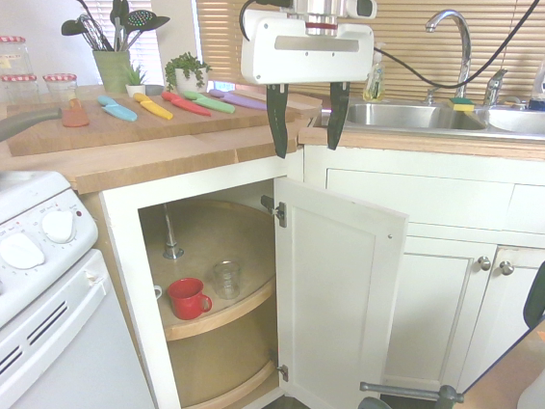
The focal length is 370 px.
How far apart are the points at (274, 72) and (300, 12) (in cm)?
7.5
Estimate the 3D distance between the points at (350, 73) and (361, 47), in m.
0.04
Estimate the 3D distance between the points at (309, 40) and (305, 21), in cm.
2.3
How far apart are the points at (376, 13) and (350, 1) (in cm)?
5.4
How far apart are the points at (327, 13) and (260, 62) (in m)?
0.10
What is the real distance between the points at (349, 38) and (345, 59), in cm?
2.7
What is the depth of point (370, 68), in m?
0.55
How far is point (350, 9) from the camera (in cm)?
46.3
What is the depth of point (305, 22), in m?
0.46
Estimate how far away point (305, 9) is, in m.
0.44
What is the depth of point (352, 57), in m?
0.52
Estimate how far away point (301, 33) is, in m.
0.46
